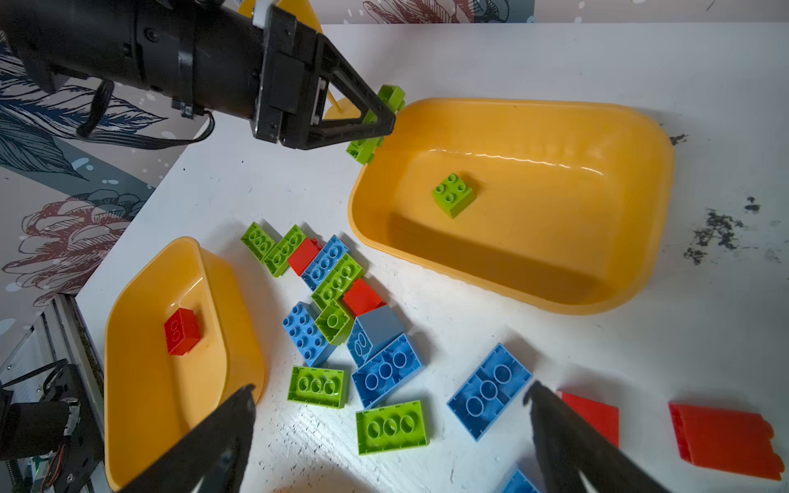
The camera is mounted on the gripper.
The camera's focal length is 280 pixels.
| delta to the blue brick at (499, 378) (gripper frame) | Right by 8.7 cm, then down by 10.3 cm, then forward by 8.9 cm. |
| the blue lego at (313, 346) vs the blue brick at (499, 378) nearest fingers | The blue brick. |
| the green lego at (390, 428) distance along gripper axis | 8.8 cm. |
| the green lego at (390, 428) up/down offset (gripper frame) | Down by 16.1 cm. |
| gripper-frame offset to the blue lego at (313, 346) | Left by 8.1 cm, then down by 13.5 cm, then forward by 15.3 cm. |
